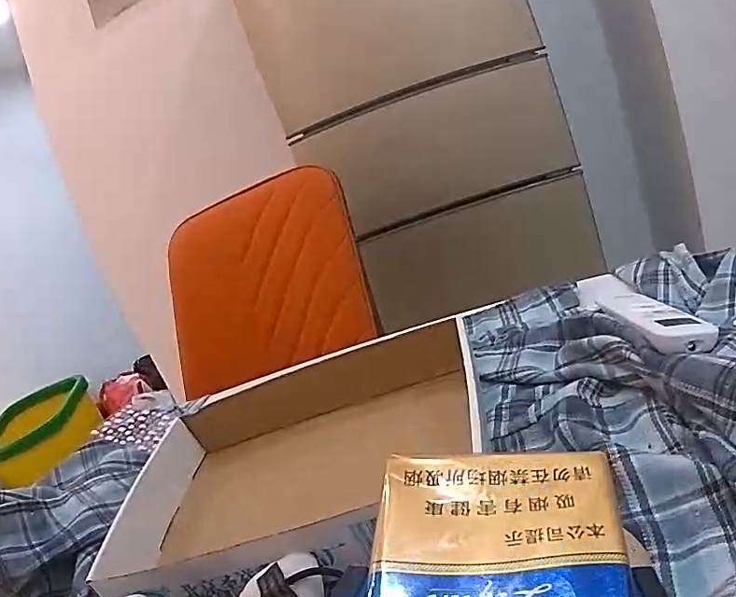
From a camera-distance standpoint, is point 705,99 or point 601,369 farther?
point 705,99

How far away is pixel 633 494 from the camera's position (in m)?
0.220

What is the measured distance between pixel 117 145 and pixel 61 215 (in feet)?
5.929

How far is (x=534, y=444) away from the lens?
0.954 ft

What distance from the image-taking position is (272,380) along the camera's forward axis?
1.384 feet

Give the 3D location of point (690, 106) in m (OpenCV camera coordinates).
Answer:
(0.624, -0.434, 1.008)

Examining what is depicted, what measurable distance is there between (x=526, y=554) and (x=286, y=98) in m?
1.090

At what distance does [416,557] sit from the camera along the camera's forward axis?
102 millimetres

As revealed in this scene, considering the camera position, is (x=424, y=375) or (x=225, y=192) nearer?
(x=424, y=375)

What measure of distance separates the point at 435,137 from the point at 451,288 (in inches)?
12.13

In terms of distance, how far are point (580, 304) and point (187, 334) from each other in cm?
60.1

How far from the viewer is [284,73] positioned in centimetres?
105.6

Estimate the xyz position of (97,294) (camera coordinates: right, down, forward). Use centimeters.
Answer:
(-167.2, -10.9, 327.2)

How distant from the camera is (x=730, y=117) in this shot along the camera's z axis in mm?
995

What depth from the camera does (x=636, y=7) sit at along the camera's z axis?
1.044 m

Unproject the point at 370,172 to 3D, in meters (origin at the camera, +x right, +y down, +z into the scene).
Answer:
(-0.003, -0.246, 1.100)

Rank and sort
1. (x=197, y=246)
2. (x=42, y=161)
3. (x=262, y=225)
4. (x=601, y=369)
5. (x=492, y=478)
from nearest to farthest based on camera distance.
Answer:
(x=492, y=478)
(x=601, y=369)
(x=262, y=225)
(x=197, y=246)
(x=42, y=161)

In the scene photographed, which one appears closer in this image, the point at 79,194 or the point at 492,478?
the point at 492,478

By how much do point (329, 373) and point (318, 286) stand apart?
0.302 meters

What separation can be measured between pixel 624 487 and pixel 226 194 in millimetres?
1609

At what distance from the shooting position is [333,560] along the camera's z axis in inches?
9.69

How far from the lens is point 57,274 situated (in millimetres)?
3045

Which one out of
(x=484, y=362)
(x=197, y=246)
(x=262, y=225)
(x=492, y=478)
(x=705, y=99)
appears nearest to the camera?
(x=492, y=478)
